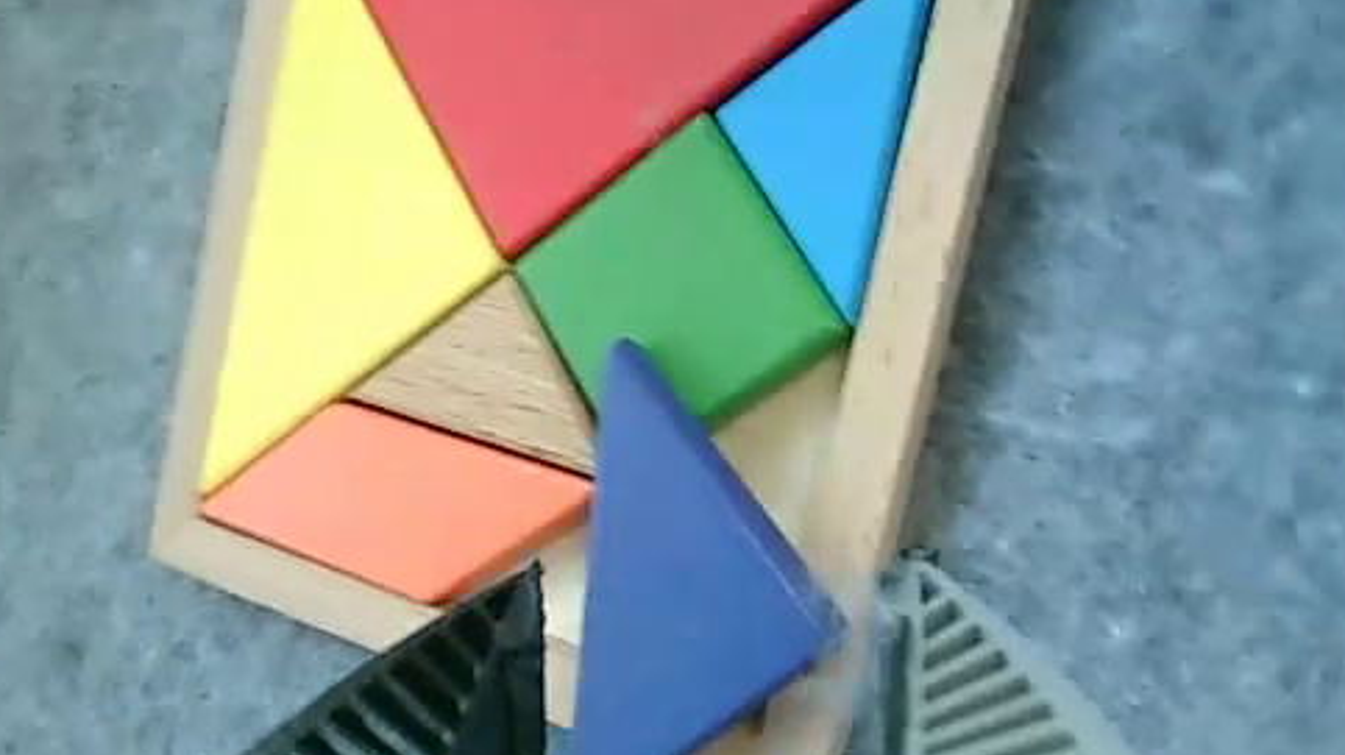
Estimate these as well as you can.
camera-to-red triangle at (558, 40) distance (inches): 7.0
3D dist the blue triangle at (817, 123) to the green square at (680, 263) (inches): 1.0
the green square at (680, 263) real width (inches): 1.4
